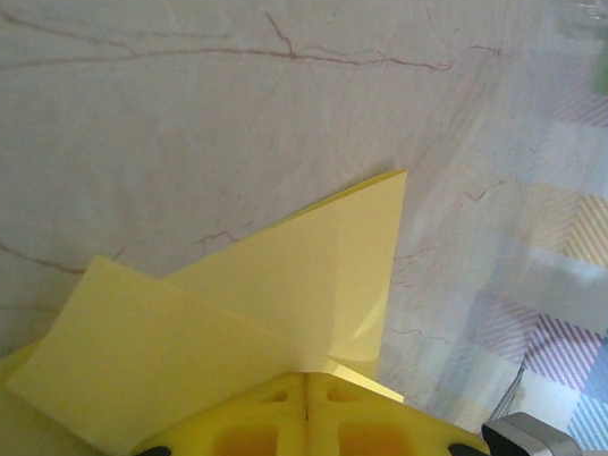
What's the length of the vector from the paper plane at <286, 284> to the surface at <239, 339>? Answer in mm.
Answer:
~13 mm
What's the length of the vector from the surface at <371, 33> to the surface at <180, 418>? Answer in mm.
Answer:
~72 mm
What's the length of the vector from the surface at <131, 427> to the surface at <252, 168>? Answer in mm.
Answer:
~40 mm
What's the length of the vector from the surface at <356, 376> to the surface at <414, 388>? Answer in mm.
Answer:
~77 mm
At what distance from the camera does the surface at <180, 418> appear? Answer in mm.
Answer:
Estimated at 69 mm.
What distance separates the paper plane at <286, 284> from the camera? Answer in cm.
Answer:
8.0 cm.
